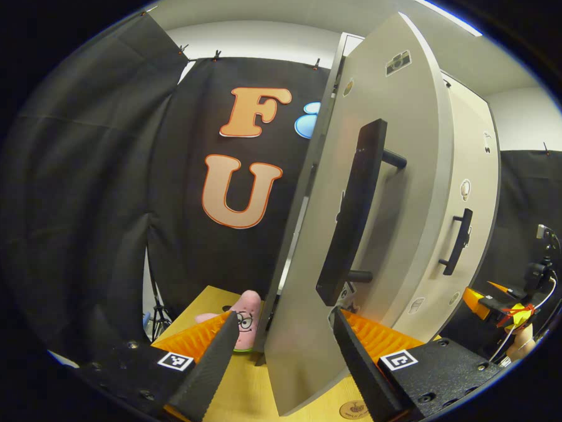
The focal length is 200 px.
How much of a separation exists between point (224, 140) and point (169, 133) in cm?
25.5

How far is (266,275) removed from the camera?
80.3cm

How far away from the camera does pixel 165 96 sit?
64.2cm

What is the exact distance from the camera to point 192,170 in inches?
29.41

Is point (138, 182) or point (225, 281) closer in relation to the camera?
point (138, 182)

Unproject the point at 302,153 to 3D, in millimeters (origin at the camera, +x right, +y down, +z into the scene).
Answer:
(82, -257, 754)

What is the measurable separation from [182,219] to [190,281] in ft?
1.042

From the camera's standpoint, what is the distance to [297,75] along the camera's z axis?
2.487ft

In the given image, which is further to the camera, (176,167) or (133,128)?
(176,167)

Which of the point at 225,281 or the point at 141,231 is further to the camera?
the point at 225,281

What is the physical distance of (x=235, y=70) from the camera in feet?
2.462

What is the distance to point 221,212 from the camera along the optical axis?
0.761 meters

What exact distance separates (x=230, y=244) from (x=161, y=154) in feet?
1.679

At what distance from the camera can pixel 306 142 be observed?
752mm

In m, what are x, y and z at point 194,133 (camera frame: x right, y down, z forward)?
(-0.369, -0.378, 0.741)

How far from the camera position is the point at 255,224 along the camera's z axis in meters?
0.773

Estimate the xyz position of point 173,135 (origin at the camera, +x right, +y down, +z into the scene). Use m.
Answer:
(-0.453, -0.363, 0.706)

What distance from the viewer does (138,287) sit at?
24.50 inches

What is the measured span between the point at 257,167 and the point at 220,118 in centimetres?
30.7

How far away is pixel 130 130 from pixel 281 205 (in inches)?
27.35

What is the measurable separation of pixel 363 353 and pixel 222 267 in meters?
0.799
